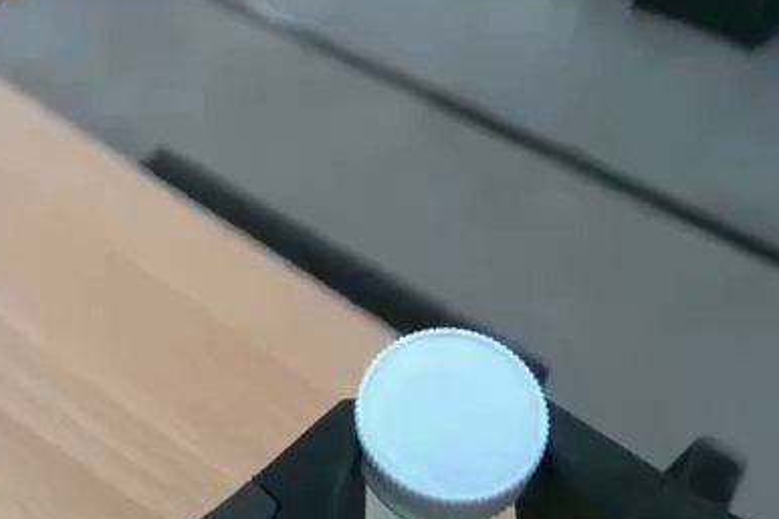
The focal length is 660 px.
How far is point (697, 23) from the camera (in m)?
2.33
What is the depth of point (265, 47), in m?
2.10
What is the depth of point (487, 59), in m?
2.11
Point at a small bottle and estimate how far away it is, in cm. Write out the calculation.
Pixel: (449, 443)
Edges: (362, 462), (548, 438)
Apparent size = √((548 - 362)² + (462 - 438)²) = 188 px
Real size ≈ 2.4 cm
Distance from the camera = focal length · real size / apparent size = 660 · 2.4 / 188 = 8.4 cm
